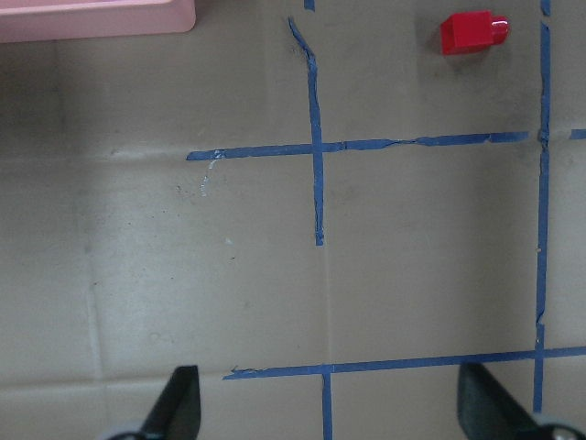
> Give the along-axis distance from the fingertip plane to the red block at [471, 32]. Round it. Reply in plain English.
The approach-axis offset between the TCP and the red block at [471, 32] is 10 in.
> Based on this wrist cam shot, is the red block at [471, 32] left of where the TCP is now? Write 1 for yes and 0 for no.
0
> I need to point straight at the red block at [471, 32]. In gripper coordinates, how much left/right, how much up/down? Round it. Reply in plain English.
To line the gripper up with the red block at [471, 32] in its own frame, it should move 6 in right and 8 in up.
